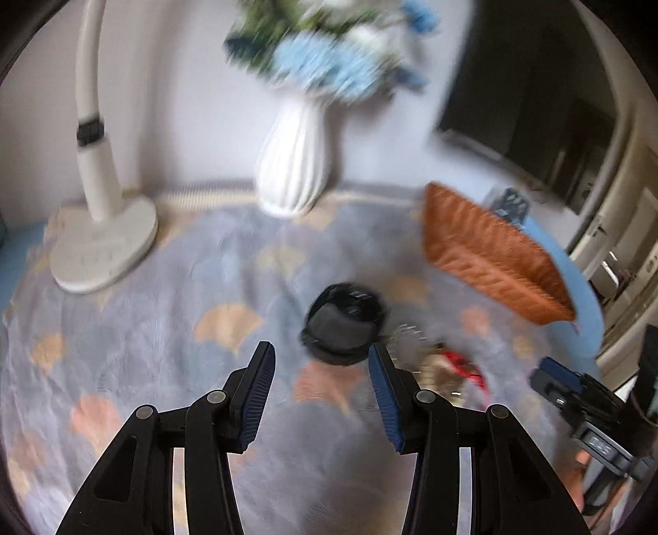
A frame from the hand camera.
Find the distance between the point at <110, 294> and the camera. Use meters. 0.183 meters
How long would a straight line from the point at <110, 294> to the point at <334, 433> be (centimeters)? 23.7 centimeters
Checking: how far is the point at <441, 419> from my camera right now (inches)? 2.5 inches
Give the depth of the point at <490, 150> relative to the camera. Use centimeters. 30.4 centimeters
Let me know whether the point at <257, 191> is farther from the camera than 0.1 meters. Yes
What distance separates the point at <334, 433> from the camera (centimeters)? 15.9 centimeters
